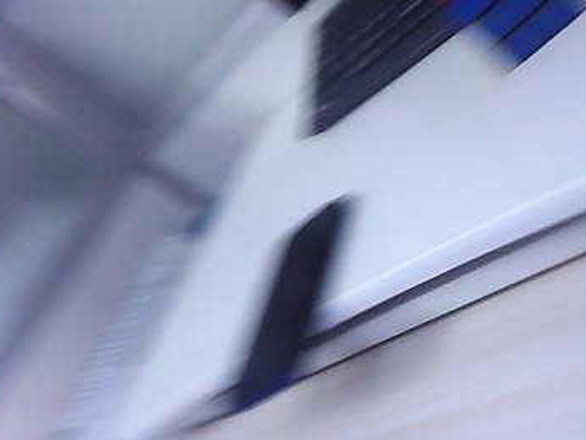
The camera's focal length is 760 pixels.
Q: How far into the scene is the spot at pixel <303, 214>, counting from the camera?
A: Close to 63.3 cm.
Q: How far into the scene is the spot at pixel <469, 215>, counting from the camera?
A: Close to 39.2 cm.
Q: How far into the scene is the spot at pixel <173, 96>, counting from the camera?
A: Close to 106.0 cm.
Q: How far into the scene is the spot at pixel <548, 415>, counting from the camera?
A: Close to 33.7 cm.
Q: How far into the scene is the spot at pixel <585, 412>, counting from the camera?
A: Close to 31.9 cm.
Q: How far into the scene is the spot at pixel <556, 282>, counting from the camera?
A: Close to 39.3 cm.
